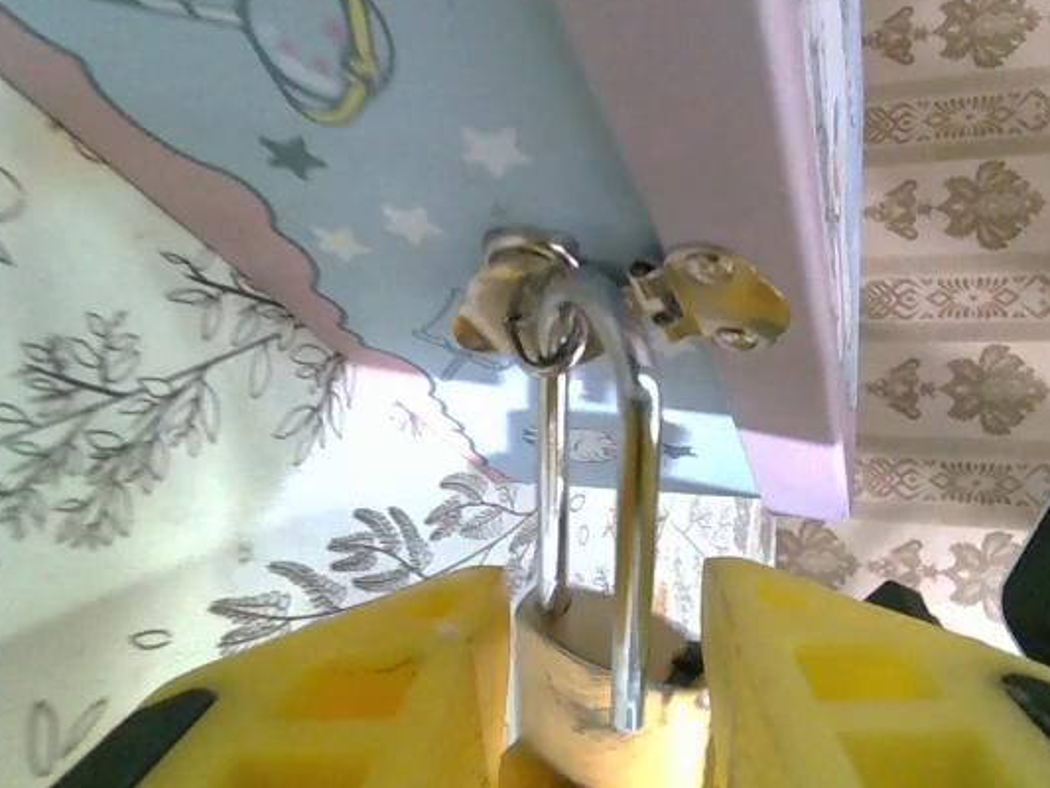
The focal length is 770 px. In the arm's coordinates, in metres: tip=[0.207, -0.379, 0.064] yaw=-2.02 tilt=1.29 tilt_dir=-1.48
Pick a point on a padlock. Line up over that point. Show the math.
Padlock: at (588, 731)
Spot straight below the gripper: (286, 570)
Gap right in the picture ~ 0.007 m
Gap up in the picture ~ -0.020 m
Picture right, in the arm's axes = (cos(yaw), sin(yaw)) = (cos(-2.02), sin(-2.02)) = (-0.434, -0.901)
Picture up, in the arm's axes = (-sin(yaw), cos(yaw)) = (0.901, -0.434)
Move = gap right * picture right + gap up * picture up = 0.007 * (-0.434, -0.901) + (-0.020) * (0.901, -0.434) = (-0.021, 0.002) m
Target = tip + move = (0.207, -0.379) + (-0.021, 0.002) = (0.186, -0.377) m
Length of the move = sqrt((-0.021)**2 + 0.002**2) = 0.021 m
Lined up before the move (within 0.02 m)? 0.021 >= 0.02, so no
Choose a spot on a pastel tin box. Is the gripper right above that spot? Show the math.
Pastel tin box: at (359, 60)
Spot straight below the gripper: (286, 570)
Gap right in the picture ~ -0.039 m (measured parallel to the ground, though from here the point appears right of the landing spot)
Gap up in the picture ~ 0.053 m
Picture right, in the arm's axes = (cos(yaw), sin(yaw)) = (cos(-2.02), sin(-2.02)) = (-0.434, -0.901)
Picture up, in the arm's axes = (-sin(yaw), cos(yaw)) = (0.901, -0.434)
Move = gap right * picture right + gap up * picture up = -0.039 * (-0.434, -0.901) + 0.053 * (0.901, -0.434) = (0.065, 0.012) m
Target = tip + move = (0.207, -0.379) + (0.065, 0.012) = (0.272, -0.367) m
Length of the move = sqrt(0.065**2 + 0.012**2) = 0.066 m
Lined up (within 0.02 m)? 0.066 >= 0.02, so no
